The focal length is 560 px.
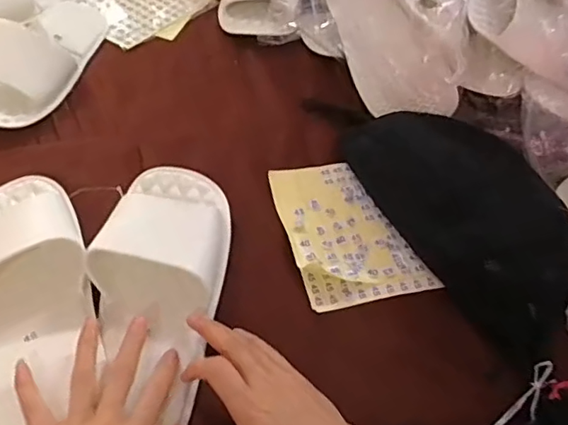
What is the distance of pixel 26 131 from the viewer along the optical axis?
0.631 m

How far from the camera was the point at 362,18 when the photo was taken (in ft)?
2.104

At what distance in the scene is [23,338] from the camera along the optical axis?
466mm

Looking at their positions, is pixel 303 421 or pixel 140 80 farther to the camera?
pixel 140 80

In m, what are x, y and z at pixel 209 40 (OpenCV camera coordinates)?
(-0.099, -0.230, 0.752)

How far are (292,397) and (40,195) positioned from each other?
31.9cm

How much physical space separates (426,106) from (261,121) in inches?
7.54

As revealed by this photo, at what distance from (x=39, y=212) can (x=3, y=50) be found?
0.216 meters

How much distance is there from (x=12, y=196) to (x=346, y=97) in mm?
376

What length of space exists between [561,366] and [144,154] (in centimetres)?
46.5

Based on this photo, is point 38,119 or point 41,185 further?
point 38,119

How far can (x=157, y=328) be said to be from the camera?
1.571 ft

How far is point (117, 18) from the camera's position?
754 millimetres

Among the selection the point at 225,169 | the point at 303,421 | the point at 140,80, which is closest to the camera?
the point at 303,421

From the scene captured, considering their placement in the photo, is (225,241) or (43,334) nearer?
(43,334)

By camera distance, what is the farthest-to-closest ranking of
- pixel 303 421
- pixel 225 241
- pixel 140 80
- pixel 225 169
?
1. pixel 140 80
2. pixel 225 169
3. pixel 225 241
4. pixel 303 421

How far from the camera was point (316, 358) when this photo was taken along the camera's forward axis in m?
0.474

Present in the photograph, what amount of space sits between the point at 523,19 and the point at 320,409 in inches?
17.78

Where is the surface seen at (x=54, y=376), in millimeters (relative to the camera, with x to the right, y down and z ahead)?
(-175, 126, 438)

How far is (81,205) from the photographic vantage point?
22.22 inches

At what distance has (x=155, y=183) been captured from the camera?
573 millimetres

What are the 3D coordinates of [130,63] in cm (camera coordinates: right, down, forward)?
(-19.4, -18.9, 71.9)

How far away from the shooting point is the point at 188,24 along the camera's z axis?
76.7cm
